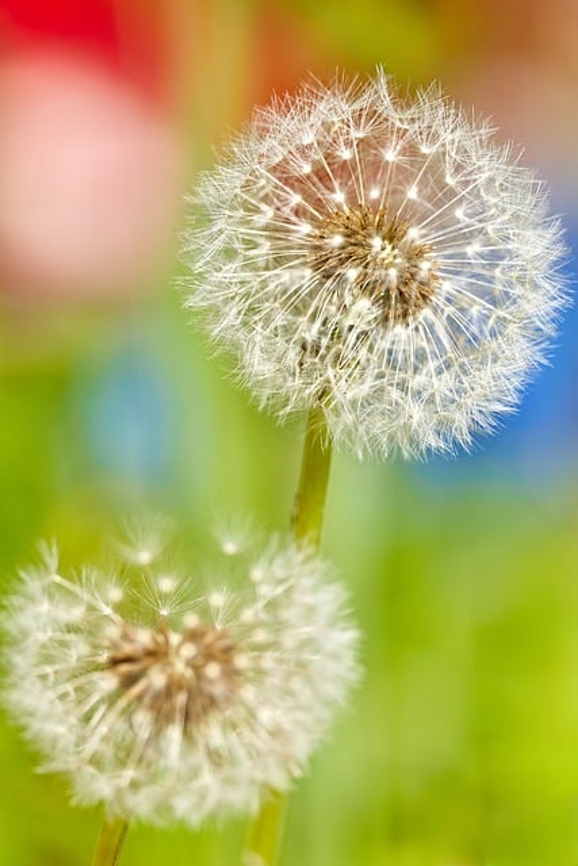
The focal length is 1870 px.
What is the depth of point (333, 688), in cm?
22.0
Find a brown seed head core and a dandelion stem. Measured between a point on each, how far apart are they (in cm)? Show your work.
Brown seed head core: at (175, 673), depth ≈ 20.7 cm
Dandelion stem: at (312, 482), depth ≈ 20.8 cm
Difference across the image ≈ 2.6 cm
Depth difference = 20.8 - 20.7 = 0.1 cm
Distance = sqrt(difference across the image^2 + depth difference^2) = sqrt(2.6^2 + 0.1^2) = 2.6 cm
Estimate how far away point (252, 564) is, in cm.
23.1
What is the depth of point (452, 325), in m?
0.24
